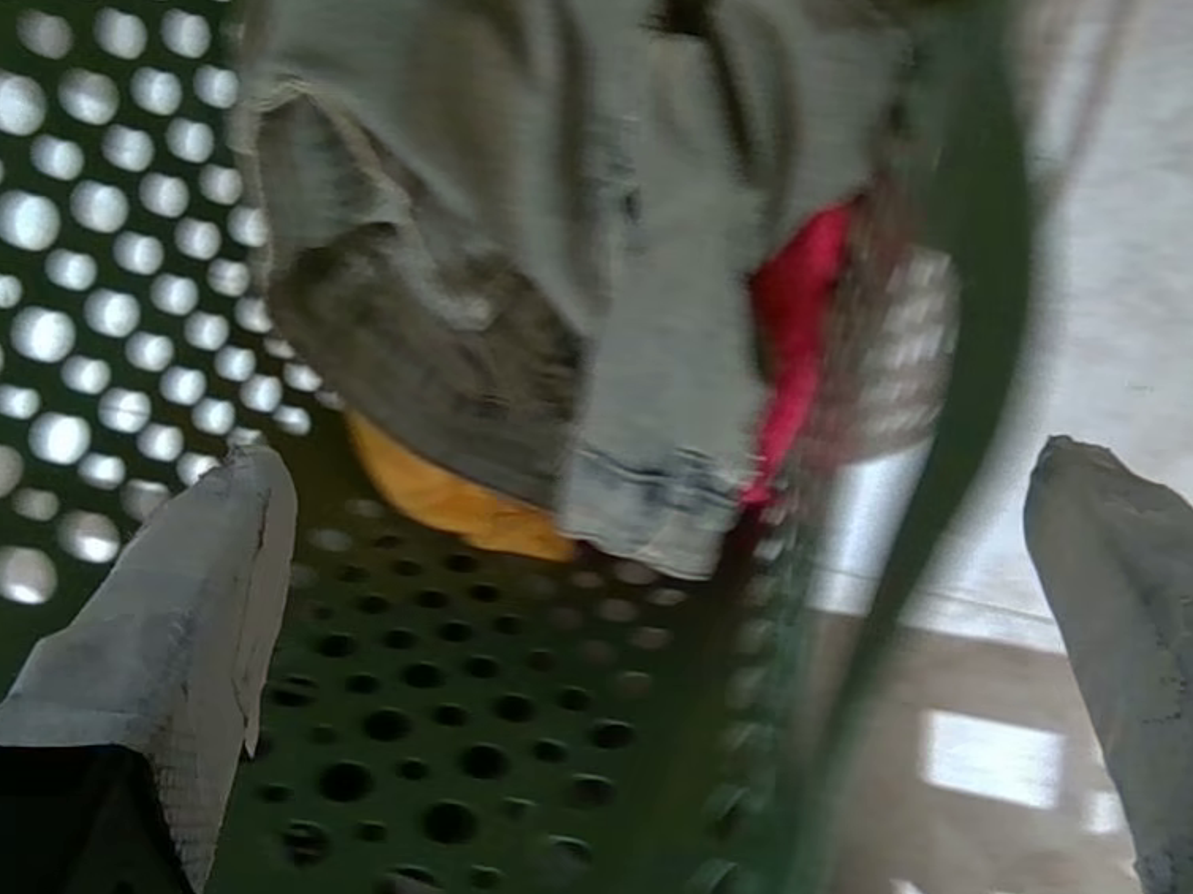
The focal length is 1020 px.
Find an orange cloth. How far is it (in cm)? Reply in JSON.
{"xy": [427, 494], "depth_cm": 46.2}
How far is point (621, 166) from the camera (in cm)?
35.4
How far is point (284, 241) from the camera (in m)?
0.36
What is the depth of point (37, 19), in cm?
31.6
